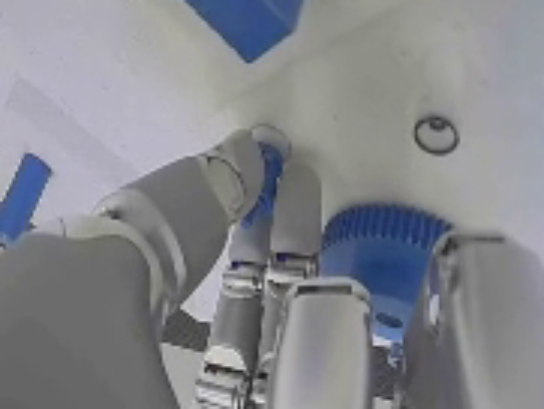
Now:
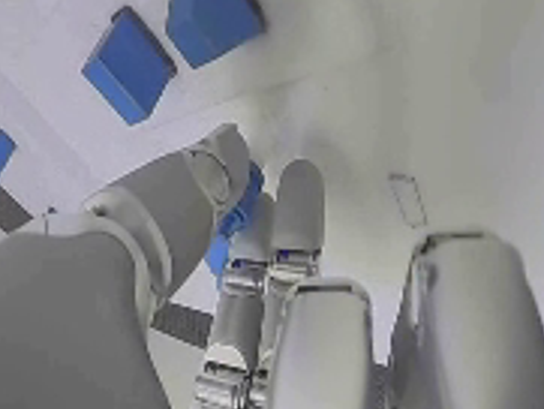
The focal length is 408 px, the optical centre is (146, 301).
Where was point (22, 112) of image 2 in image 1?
[53, 125]
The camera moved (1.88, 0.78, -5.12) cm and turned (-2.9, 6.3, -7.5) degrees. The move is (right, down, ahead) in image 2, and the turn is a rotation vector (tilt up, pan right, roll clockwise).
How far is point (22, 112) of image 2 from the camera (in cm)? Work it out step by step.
Same point in image 1: (53, 125)
Lens distortion: too large to triangulate
Estimated depth ≈ 20.9 cm
